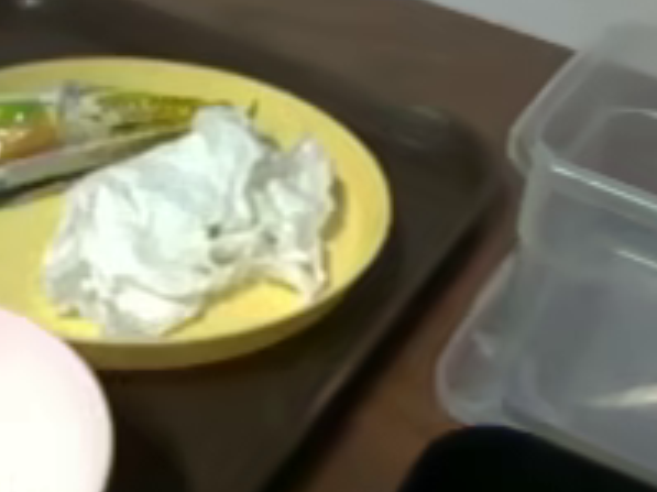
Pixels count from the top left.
Please report the distance between the lens and point (140, 447).
1. 17.0 centimetres 2. 32.4 centimetres 3. 4.7 centimetres 4. 8.9 centimetres

2

Need the closer of point (236, 67) and point (645, 166) to the camera.
1. point (645, 166) 2. point (236, 67)

1

Would point (275, 417) be farther from the viewpoint than point (414, 44)?
1. No 2. Yes

1

does point (368, 312) exceed 80 centimetres in distance from the camera
1. No 2. Yes

1

how far away is point (599, 391) from the camera in this shot
1. 34.6 centimetres 2. 74.5 centimetres

1

Find the real distance, not the image one, between point (236, 67) and point (275, 417).
1. 11.6 centimetres 2. 23.4 centimetres

2

